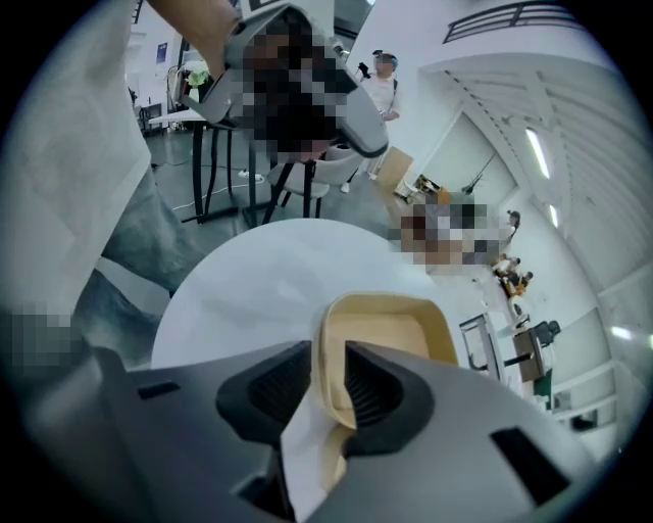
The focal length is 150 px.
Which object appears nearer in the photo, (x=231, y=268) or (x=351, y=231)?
(x=231, y=268)

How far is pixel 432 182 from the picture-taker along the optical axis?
3.094m

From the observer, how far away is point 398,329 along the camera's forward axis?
0.190 m

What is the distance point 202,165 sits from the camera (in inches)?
54.68

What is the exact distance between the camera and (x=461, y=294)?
2.025m

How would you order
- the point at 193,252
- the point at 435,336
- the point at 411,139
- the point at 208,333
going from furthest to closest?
the point at 411,139
the point at 193,252
the point at 435,336
the point at 208,333

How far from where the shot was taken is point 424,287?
30.2 cm

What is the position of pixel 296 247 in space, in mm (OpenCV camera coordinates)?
(-51, -25, 243)

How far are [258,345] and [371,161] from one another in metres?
3.483

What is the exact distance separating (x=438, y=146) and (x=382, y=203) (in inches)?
83.65

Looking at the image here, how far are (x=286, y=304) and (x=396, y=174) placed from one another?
3.652m

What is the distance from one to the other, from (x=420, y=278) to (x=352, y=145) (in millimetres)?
308

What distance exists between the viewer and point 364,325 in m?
0.181

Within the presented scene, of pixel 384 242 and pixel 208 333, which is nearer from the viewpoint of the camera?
pixel 208 333

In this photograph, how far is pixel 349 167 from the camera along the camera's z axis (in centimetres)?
71.9

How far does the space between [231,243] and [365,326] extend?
0.718ft

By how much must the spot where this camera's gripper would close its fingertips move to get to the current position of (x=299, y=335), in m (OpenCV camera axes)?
(-0.026, 0.031, 0.061)

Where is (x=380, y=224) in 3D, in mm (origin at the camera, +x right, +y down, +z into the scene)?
(625, -471, 1774)

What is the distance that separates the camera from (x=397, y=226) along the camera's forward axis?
1934 mm

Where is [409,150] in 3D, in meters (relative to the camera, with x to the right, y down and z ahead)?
(1.676, -2.319, 2.537)

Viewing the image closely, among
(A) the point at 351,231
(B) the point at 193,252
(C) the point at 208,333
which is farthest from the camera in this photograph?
(B) the point at 193,252

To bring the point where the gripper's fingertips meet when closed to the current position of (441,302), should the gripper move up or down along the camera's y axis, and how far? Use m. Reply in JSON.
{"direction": "down", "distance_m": 0.035}

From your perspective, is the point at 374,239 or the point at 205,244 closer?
the point at 374,239

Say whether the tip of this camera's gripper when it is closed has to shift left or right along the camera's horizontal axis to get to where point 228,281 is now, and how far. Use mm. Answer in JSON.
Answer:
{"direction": "left", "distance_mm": 119}

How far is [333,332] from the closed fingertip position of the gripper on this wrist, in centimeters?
6.4

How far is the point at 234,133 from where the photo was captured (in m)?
2.267

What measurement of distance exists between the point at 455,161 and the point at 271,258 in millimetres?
4534
